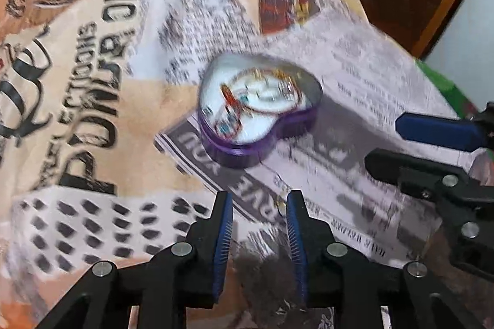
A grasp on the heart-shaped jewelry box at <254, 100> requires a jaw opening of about 9.3 centimeters.
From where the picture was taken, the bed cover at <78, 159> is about 14.2 centimeters away.
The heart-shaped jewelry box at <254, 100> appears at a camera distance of 21.1 centimeters.
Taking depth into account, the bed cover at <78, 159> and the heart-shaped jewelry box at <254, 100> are 13.8 centimeters apart.
